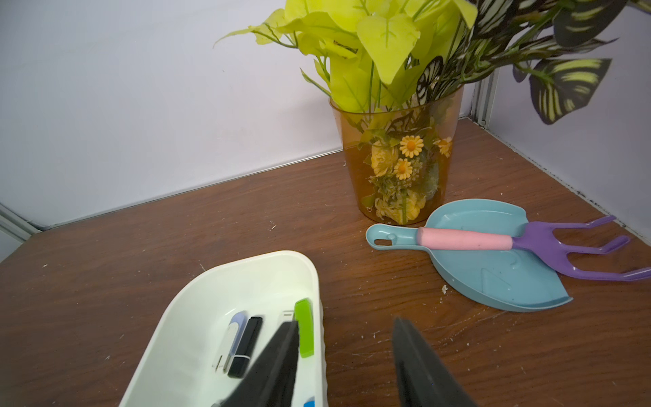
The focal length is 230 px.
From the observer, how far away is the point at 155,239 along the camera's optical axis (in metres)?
0.47

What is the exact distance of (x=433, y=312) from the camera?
0.25 meters

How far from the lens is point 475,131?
505 millimetres

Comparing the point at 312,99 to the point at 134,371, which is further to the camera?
the point at 312,99

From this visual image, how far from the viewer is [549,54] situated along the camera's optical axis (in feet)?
0.53

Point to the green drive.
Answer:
(304,327)

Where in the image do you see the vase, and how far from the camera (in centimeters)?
(397, 169), 28.8 centimeters

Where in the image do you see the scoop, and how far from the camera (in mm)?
(493, 275), 260 mm

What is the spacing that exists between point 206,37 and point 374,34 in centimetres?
41.5

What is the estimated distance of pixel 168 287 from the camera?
36.6cm

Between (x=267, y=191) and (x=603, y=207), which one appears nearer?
(x=603, y=207)

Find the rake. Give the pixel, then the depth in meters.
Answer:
(549, 243), 0.264 meters

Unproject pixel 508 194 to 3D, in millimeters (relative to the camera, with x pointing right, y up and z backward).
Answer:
(265, 16, -351)

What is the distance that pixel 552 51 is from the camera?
0.519 feet

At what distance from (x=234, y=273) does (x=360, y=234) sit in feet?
0.60

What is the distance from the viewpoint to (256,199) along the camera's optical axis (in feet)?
1.62

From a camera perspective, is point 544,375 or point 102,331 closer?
point 544,375

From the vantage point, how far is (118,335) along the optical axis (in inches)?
12.65

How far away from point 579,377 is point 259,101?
1.903ft

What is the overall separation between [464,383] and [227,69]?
570mm

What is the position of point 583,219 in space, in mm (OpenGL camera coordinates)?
(315, -17, -290)
